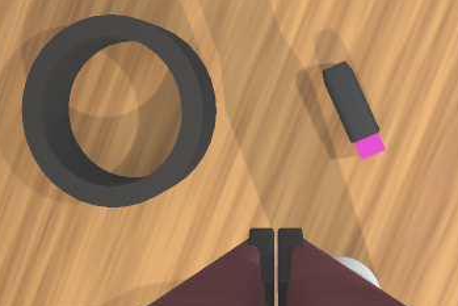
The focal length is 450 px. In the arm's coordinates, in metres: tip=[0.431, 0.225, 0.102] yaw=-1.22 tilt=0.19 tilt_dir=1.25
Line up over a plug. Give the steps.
Plug: pixel (353, 109)
Where the gripper would land: (312, 168)
Gap right in the image ≈ 0.021 m
Gap up in the image ≈ 0.032 m
Image right, in the arm's axes = (cos(yaw), sin(yaw)) = (cos(-1.22), sin(-1.22)) = (0.344, -0.939)
Image up, in the arm's axes = (-sin(yaw), cos(yaw)) = (0.939, 0.344)
Move = gap right × image right + gap up × image up = 0.021 × (0.344, -0.939) + 0.032 × (0.939, 0.344) = (0.037, -0.009) m
New position = tip + move = (0.431, 0.225) + (0.037, -0.009) = (0.468, 0.216) m
Length of the move = √(0.037² + (-0.009)²) = 0.038 m
Lined up already (within 0.02 m)? 0.038 ≥ 0.02, so no
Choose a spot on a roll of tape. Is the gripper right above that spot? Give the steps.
Roll of tape: pixel (55, 122)
Where the gripper would land: (312, 168)
Gap right in the image ≈ -0.139 m
Gap up in the image ≈ 0.023 m
Image right, in the arm's axes = (cos(yaw), sin(yaw)) = (cos(-1.22), sin(-1.22)) = (0.344, -0.939)
Image up, in the arm's axes = (-sin(yaw), cos(yaw)) = (0.939, 0.344)
Move = gap right × image right + gap up × image up = -0.139 × (0.344, -0.939) + 0.023 × (0.939, 0.344) = (-0.026, 0.138) m
New position = tip + move = (0.431, 0.225) + (-0.026, 0.138) = (0.405, 0.363) m
Length of the move = √((-0.026)² + 0.138²) = 0.140 m
Lined up (within 0.02 m)? 0.140 ≥ 0.02, so no
